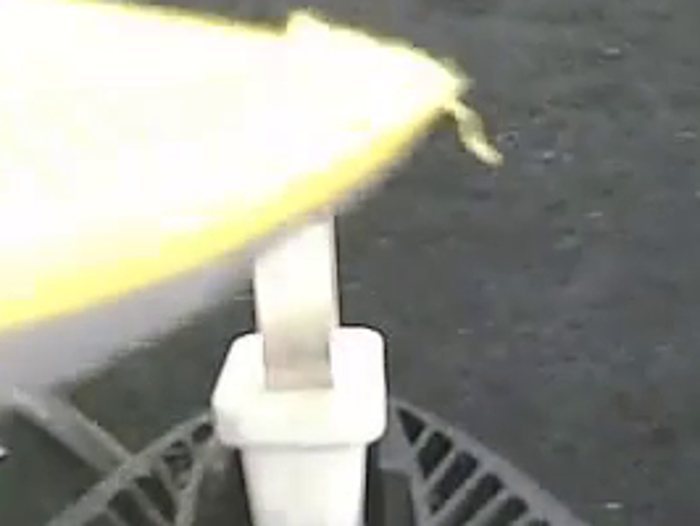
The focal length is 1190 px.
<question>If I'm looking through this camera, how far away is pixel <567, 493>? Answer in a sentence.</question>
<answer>From where the picture was taken, pixel <567, 493> is about 16.3 centimetres away.</answer>
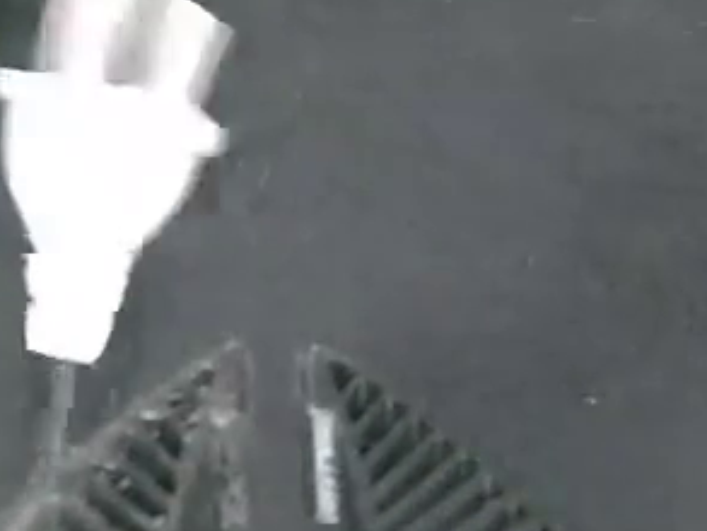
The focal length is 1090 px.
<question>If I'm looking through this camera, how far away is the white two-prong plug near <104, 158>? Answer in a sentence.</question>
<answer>From where the picture was taken, the white two-prong plug near <104, 158> is about 15.3 centimetres away.</answer>
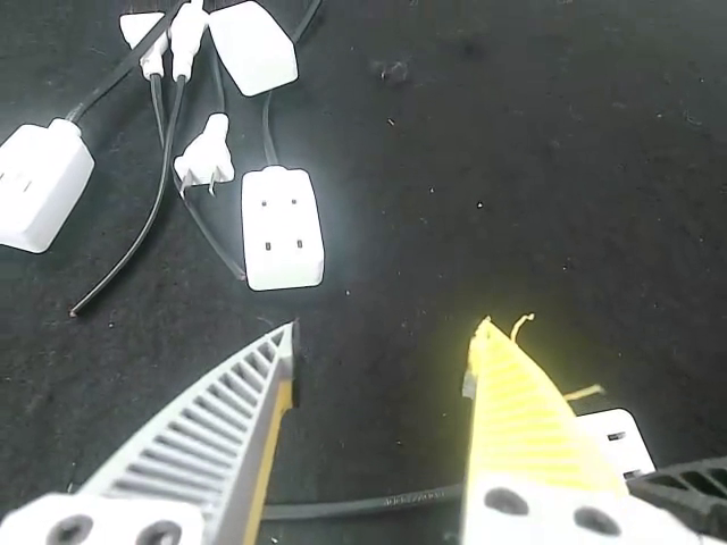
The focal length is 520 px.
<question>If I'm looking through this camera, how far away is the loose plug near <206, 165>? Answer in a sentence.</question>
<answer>From where the picture was taken, the loose plug near <206, 165> is about 22.4 centimetres away.</answer>
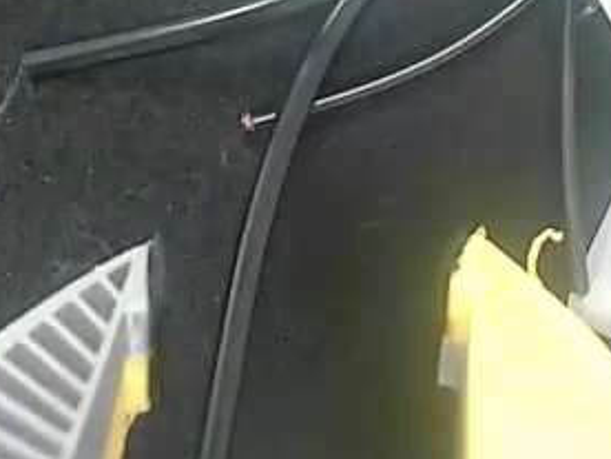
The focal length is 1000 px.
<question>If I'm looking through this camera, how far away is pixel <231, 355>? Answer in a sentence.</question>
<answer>From where the picture was taken, pixel <231, 355> is about 17.3 centimetres away.</answer>
